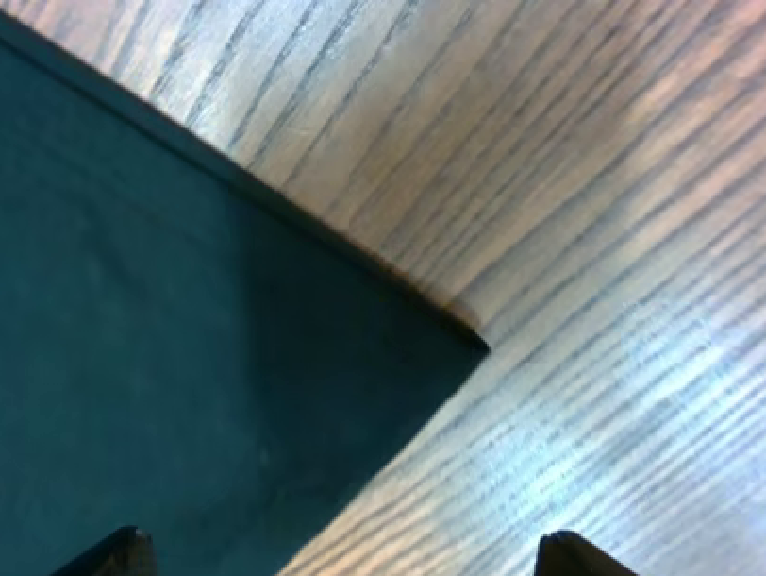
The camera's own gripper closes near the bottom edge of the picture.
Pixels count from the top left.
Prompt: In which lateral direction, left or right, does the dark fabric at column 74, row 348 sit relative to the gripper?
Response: left

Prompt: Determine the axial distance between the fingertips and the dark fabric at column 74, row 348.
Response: approx. 9.7 centimeters

